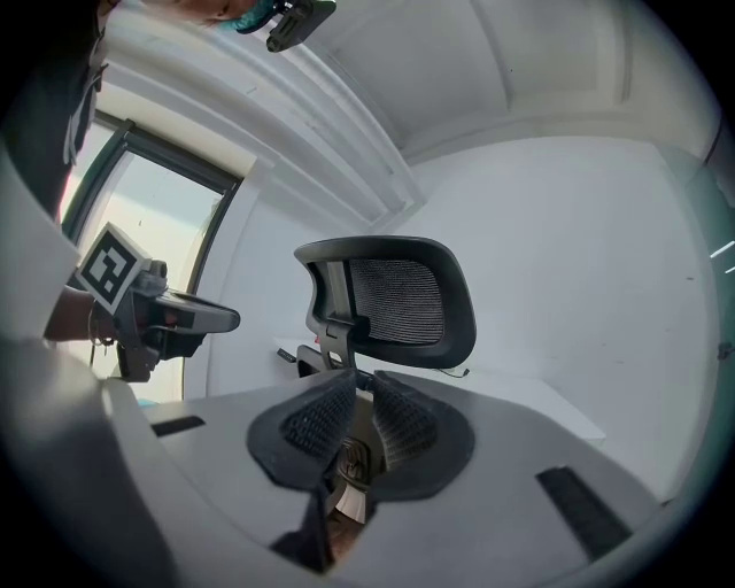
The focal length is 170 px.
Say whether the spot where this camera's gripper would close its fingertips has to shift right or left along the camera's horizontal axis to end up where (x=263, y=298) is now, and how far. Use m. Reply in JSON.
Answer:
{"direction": "left", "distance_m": 0.554}

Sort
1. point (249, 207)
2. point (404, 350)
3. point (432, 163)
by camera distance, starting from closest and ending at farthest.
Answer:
point (404, 350), point (249, 207), point (432, 163)

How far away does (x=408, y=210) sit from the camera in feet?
4.253

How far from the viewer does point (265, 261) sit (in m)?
0.862

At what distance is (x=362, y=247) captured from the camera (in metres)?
0.202

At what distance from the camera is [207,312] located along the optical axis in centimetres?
14.2

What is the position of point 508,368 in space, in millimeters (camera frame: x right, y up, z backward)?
(624, -348, -610)

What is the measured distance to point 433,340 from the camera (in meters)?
0.222

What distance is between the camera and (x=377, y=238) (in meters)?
0.190

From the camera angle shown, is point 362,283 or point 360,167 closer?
point 362,283

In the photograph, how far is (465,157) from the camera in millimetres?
1081

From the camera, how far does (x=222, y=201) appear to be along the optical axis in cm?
82.7

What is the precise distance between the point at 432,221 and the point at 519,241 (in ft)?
1.888

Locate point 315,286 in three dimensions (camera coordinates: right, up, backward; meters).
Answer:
(-0.114, 0.007, -0.368)

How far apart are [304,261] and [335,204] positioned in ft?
3.719

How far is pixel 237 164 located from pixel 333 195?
2.279 feet

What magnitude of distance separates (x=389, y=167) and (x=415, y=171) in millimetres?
603

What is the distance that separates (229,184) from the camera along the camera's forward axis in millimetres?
832

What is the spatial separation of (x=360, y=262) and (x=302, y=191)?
42.78 inches

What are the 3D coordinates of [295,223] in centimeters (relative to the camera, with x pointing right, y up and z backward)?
(-44.9, 41.5, -99.7)

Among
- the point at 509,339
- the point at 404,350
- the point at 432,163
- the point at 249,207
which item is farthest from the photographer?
the point at 432,163

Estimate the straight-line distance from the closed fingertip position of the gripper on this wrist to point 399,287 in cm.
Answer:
14.1

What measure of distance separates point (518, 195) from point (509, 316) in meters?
0.729

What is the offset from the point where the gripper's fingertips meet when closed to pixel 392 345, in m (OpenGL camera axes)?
(0.042, -0.026, -0.133)

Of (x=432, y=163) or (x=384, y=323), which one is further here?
(x=432, y=163)

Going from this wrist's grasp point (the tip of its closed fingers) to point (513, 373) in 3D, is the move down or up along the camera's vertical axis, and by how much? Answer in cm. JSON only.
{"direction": "down", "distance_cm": 31.8}

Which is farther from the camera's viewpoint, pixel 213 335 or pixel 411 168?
pixel 411 168
